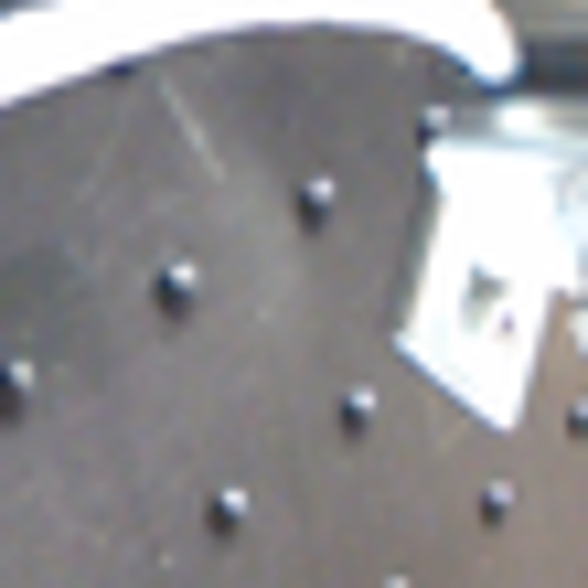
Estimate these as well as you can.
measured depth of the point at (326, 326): 16.4 centimetres
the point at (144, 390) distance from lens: 14.6 centimetres
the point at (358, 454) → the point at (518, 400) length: 3.5 centimetres
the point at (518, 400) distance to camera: 19.1 centimetres
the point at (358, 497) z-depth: 17.0 centimetres
